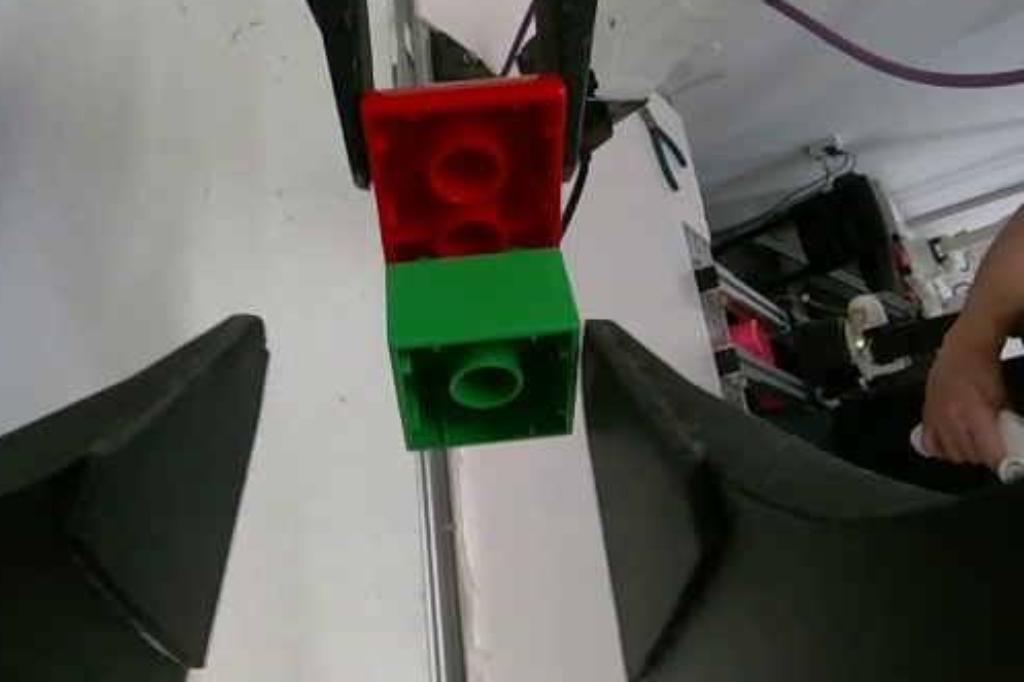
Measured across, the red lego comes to 3 centimeters.
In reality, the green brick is 3 centimeters wide.
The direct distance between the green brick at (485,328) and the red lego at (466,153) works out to 3 centimeters.
